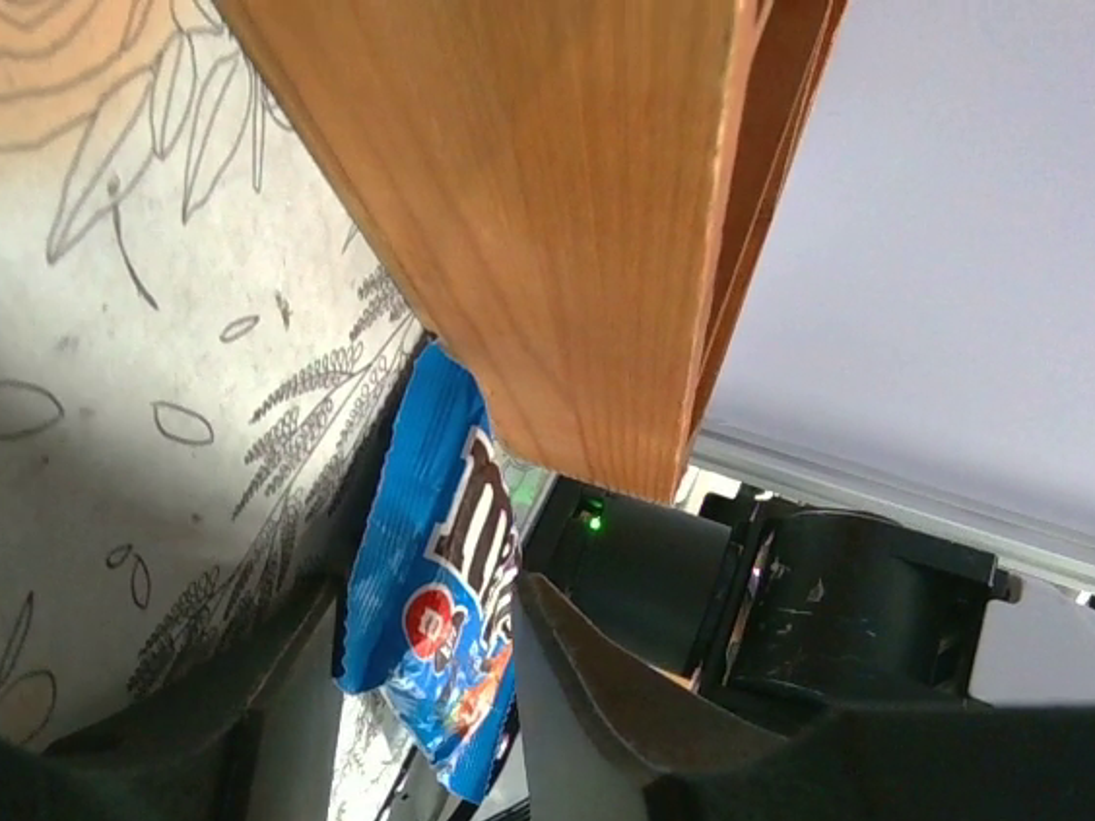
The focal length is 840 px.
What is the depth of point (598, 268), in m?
0.101
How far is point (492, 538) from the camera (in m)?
0.170
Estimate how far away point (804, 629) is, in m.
0.279
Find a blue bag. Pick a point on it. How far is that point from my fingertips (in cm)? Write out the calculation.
Where the fingertips would meet: pixel (428, 580), depth: about 14.9 cm
Blue bag: pixel (441, 583), depth: about 15.2 cm
Ahead = object depth - fingertip depth = 15.2 - 14.9 = 0.3 cm
Right of the fingertips: about 0.2 cm
Down from the fingertips: about 0.1 cm
Straight-line distance = sqrt(ahead^2 + right^2 + down^2) = sqrt(0.3^2 + 0.2^2 + 0.1^2) = 0.4 cm
